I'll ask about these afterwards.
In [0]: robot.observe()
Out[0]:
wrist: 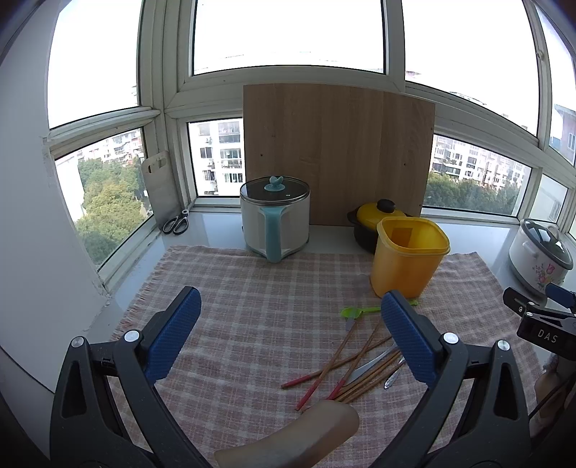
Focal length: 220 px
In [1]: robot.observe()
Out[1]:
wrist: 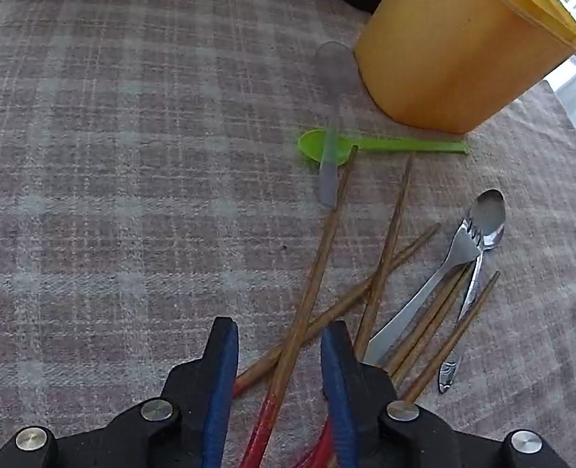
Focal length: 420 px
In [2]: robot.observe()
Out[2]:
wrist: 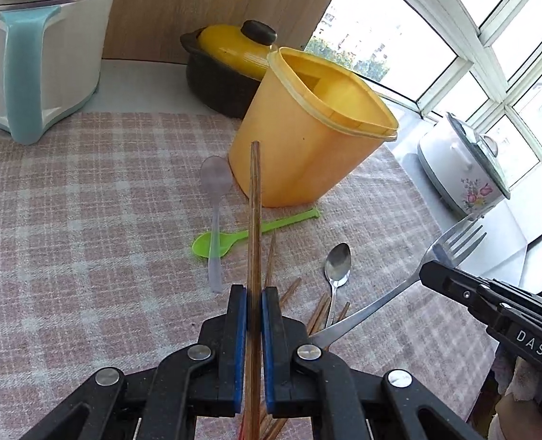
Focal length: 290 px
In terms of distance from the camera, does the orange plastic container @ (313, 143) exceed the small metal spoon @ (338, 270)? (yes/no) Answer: no
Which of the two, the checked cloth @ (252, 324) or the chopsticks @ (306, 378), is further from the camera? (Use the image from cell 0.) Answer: the checked cloth
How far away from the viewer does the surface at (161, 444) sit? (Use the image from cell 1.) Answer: 0.067 m
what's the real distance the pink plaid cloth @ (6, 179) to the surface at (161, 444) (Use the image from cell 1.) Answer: 0.166 m
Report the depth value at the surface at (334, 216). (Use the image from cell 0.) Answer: 0.664 m
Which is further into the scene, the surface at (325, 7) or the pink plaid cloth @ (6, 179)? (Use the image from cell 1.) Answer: the surface at (325, 7)
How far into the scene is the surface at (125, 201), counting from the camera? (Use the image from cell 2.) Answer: 0.245 m
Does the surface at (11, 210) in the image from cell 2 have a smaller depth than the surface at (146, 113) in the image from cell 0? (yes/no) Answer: yes
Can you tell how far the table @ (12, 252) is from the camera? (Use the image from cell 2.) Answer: 0.164 m
